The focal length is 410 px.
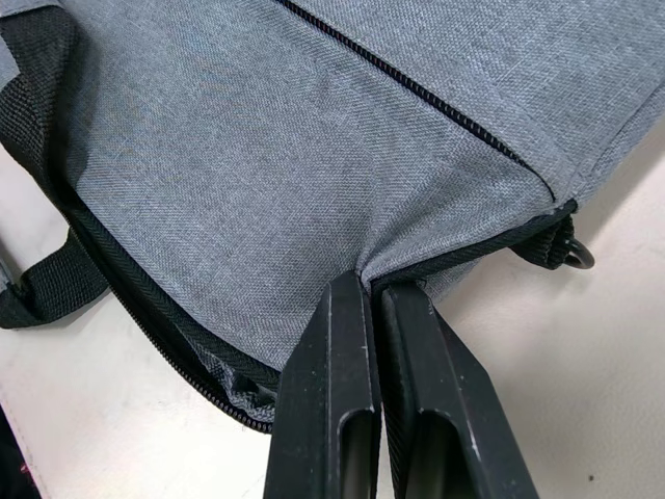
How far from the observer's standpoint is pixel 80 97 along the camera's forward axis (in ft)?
0.416

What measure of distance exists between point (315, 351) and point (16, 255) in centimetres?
18.0

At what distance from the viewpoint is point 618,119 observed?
8.3 cm

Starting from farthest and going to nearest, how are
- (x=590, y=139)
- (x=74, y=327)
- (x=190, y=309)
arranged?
(x=74, y=327)
(x=190, y=309)
(x=590, y=139)

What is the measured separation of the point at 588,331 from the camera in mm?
102

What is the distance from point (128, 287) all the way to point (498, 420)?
0.362 ft

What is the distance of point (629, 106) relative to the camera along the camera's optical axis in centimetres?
8.4

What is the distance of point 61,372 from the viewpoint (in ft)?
0.498

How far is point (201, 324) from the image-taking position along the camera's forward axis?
4.20 inches

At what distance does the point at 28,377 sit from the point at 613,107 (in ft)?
0.677

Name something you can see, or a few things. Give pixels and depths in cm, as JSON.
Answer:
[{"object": "toothed black zip", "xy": [416, 88], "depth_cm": 8.8}]

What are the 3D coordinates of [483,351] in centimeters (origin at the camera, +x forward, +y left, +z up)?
(10.7, -4.0, -2.8)

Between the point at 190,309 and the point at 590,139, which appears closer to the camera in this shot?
the point at 590,139

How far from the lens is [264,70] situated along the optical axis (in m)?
0.105

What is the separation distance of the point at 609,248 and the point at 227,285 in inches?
3.91

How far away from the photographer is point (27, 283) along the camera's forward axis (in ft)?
0.554

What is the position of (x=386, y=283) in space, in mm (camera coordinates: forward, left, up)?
(83, -11, -7)
